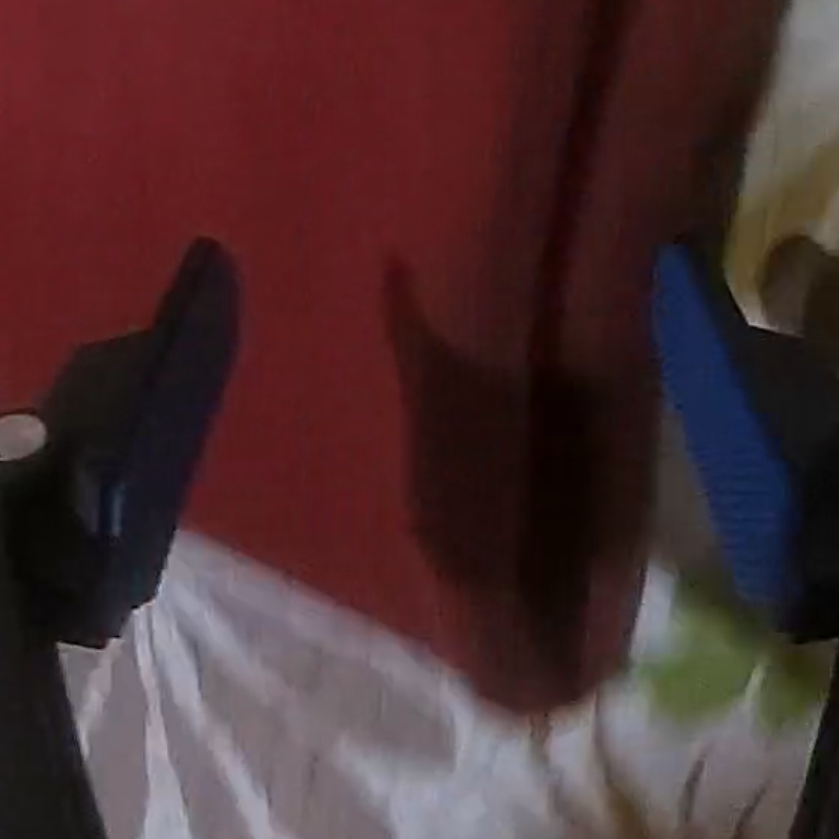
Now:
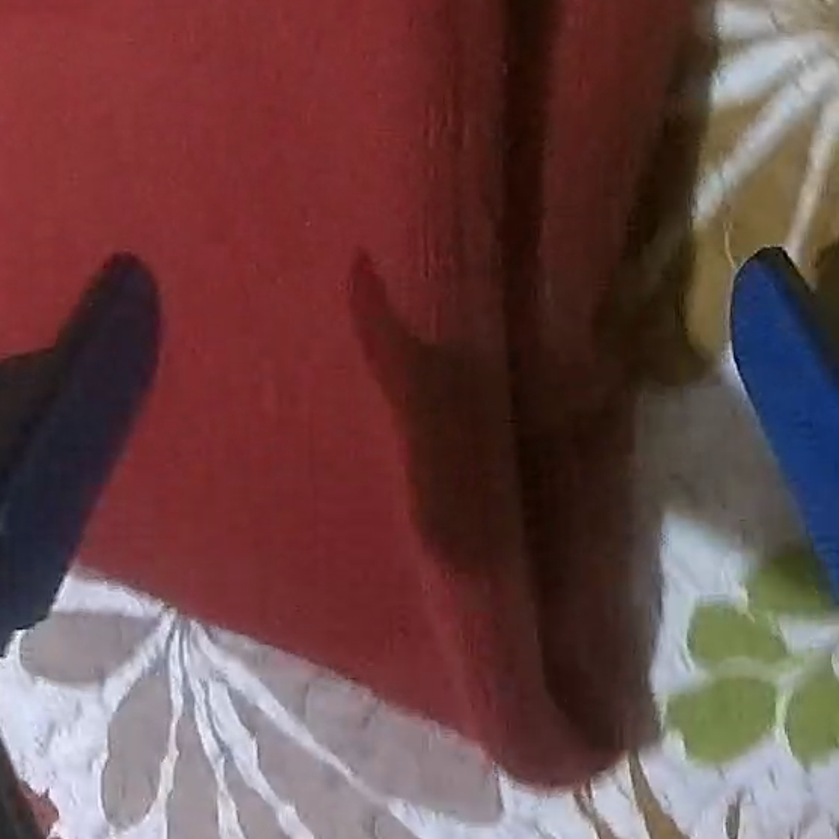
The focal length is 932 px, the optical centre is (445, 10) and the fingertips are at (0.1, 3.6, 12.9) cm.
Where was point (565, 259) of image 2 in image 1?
[623, 220]
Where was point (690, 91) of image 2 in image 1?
[754, 70]
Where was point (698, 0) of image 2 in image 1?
out of view
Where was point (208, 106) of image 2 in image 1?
[254, 25]
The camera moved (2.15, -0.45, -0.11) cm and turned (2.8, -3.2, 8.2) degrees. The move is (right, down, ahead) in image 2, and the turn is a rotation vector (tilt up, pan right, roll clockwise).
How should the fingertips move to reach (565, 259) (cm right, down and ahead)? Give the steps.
Same point in image 1: (623, 220)
Lens distortion: small
Corrected for the turn = (623, 220) rotated by (-2.8, 3.2, -8.2) degrees = (712, 239)
Disparity in x = 712 - 565 = 147 px
Pixels from centre = 712 - 445 = 267 px
Depth = (focal length * move right - pixels from centre * move ahead) / disparity = (932 * 2.15 - 267 * (-0.11)) / 147 = (2003.8 - (-29.37)) / 147 = 2033.17 / 147 = 13.8 cm
Right of the camera = (x - centre x) * depth / focal length = (565 - 445) * 13.8 / 932 = 1.8 cm
Down from the camera = (y - centre y) * depth / focal length = (259 - 10) * 13.8 / 932 = 3.7 cm
Offset = (right, down, depth) - fingertips = (1.8, 3.7, 13.8) - (0.1, 3.6, 12.9) = (1.7, 0.1, 0.9) cm
Is that point where the fingertips would close? maybe
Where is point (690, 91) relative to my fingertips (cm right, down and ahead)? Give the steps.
Same point in image 1: (754, 70)
Lens distortion: small
Corrected for the turn = (754, 70) rotated by (-2.8, 3.2, -8.2) degrees = (823, 68)
Disparity in x = 823 - 690 = 133 px
Pixels from centre = 823 - 445 = 378 px
Depth = (focal length * move right - pixels from centre * move ahead) / disparity = (932 * 2.15 - 378 * (-0.11)) / 133 = (2003.8 - (-41.58)) / 133 = 2045.38 / 133 = 15.4 cm
Right of the camera = (x - centre x) * depth / focal length = (690 - 445) * 15.4 / 932 = 4.0 cm
Down from the camera = (y - centre y) * depth / focal length = (91 - 10) * 15.4 / 932 = 1.3 cm
Offset = (right, down, depth) - fingertips = (4.0, 1.3, 15.4) - (0.1, 3.6, 12.9) = (3.9, -2.3, 2.5) cm
Is that point where the fingertips would close? no
